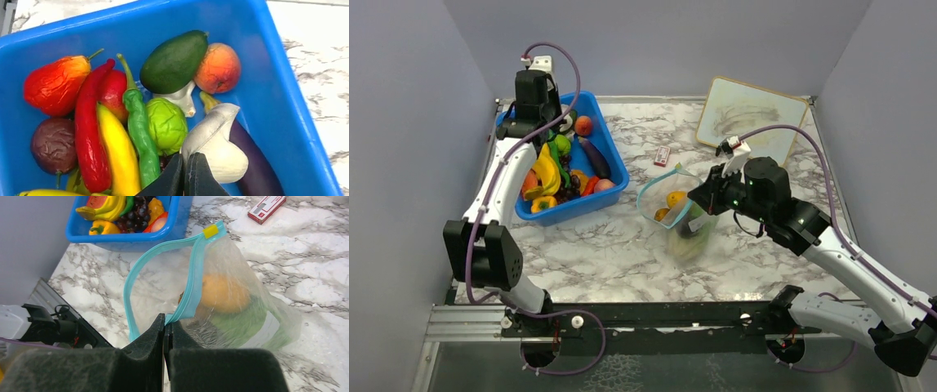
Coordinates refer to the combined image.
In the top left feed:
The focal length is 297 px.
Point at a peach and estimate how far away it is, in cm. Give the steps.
Position in the image: (218, 67)
Opposite edges: (209, 93), (231, 47)
Span in the image = sqrt((231 - 209)^2 + (93 - 47)^2) = 51 px
Actual span: about 6.4 cm
Distance from the camera = focal length * actual span / span in the image = 297 * 6.4 / 51 = 37.3 cm
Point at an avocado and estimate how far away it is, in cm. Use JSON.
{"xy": [173, 61], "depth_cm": 33.9}
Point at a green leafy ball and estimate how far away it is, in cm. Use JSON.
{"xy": [166, 124], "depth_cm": 34.4}
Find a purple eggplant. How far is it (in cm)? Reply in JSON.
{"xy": [262, 173], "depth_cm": 35.2}
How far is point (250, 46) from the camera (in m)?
0.35
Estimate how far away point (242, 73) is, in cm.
39.4
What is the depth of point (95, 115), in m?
0.32
